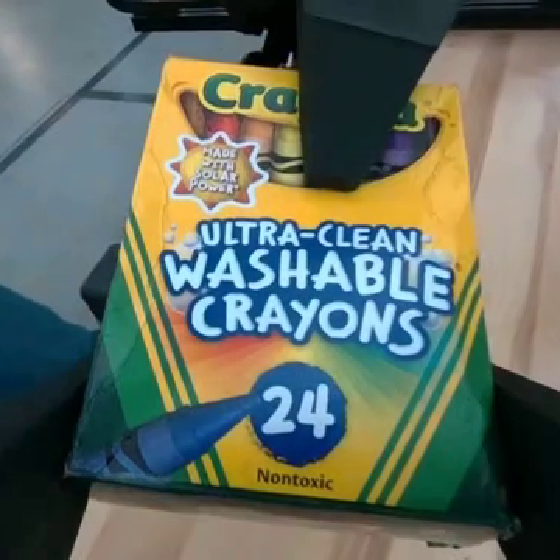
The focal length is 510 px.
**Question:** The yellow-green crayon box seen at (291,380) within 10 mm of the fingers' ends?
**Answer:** No

